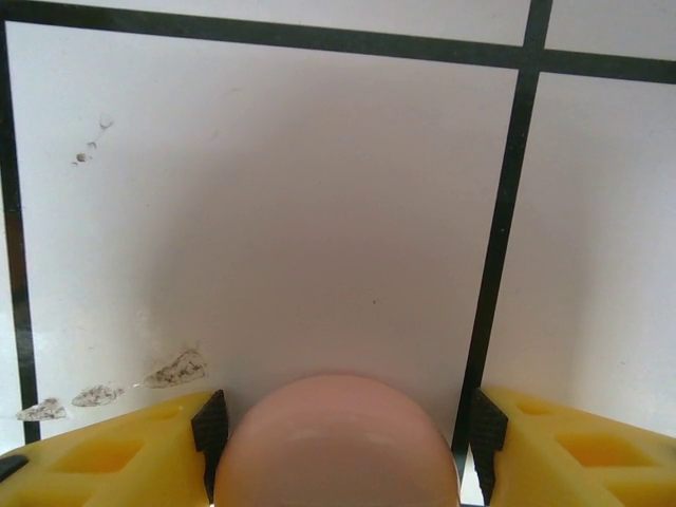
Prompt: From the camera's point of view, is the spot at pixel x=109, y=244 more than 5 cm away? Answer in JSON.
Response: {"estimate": true}

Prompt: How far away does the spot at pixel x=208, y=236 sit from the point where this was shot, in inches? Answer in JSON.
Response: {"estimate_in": 3.3}

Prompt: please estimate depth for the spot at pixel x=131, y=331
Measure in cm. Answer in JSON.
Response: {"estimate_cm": 9.0}

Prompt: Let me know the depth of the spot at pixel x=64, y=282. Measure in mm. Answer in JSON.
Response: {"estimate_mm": 88}

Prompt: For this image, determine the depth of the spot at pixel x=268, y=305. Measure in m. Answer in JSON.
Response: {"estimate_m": 0.088}

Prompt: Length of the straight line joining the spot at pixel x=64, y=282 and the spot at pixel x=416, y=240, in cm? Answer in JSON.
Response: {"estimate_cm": 7.5}

